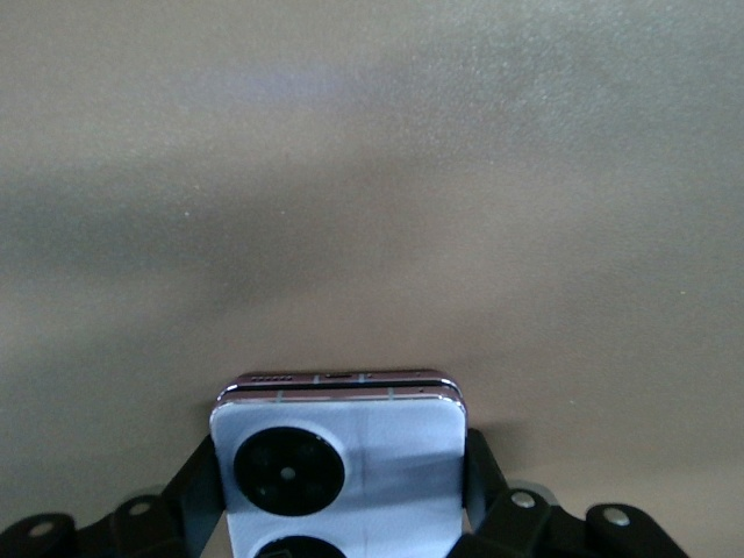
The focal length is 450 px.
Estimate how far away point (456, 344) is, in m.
0.137
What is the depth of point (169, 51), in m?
0.112
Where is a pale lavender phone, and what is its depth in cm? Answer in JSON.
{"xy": [337, 458], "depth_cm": 13.1}
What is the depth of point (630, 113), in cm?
11.6
